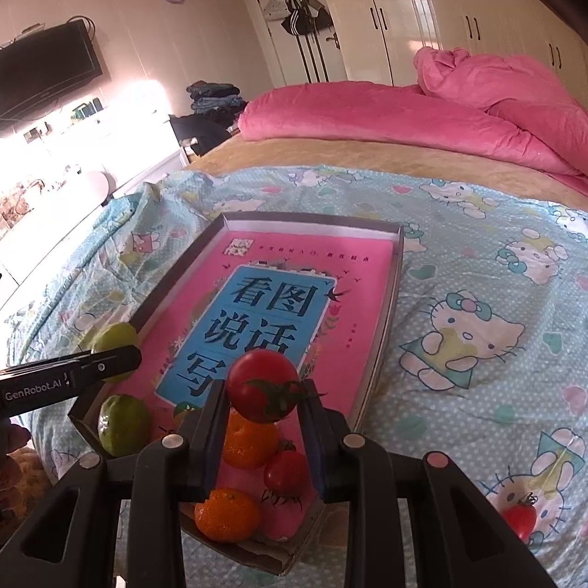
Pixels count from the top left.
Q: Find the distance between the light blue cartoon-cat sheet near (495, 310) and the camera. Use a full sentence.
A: The depth of the light blue cartoon-cat sheet near (495, 310) is 19.6 centimeters.
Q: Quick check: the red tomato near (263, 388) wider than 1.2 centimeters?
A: yes
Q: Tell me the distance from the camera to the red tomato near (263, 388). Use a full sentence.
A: The picture puts the red tomato near (263, 388) at a depth of 10.1 centimeters.
